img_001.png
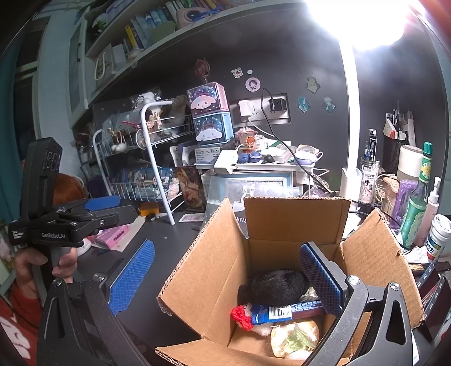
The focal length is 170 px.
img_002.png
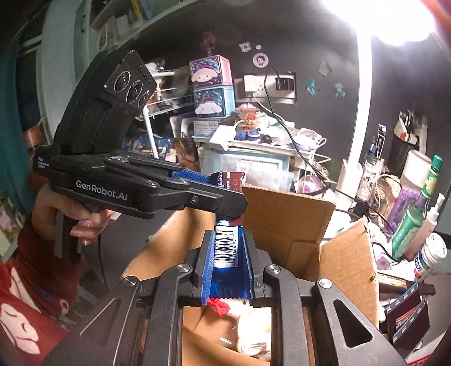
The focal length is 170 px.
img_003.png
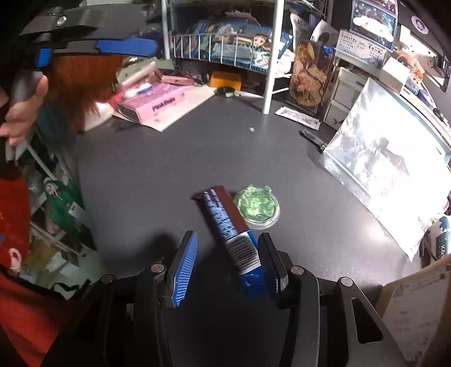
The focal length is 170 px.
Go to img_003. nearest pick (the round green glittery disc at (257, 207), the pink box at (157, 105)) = round green glittery disc
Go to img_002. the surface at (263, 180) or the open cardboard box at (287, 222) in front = open cardboard box at (287, 222)
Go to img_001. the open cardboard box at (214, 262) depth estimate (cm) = 16.6
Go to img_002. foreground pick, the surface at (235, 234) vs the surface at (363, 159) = surface at (235, 234)
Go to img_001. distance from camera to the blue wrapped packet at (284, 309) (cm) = 18.0
